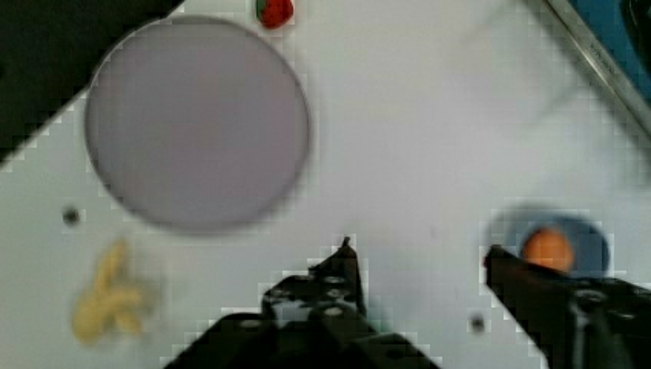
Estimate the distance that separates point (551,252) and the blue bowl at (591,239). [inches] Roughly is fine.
roughly 2 inches

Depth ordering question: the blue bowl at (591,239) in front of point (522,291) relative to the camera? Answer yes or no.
no

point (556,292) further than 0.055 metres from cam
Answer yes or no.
yes

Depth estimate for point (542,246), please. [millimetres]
Its depth is about 545 millimetres.

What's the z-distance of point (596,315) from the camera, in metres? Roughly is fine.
I'd estimate 0.12 metres.

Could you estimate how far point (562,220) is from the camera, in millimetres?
Depth: 547 millimetres.

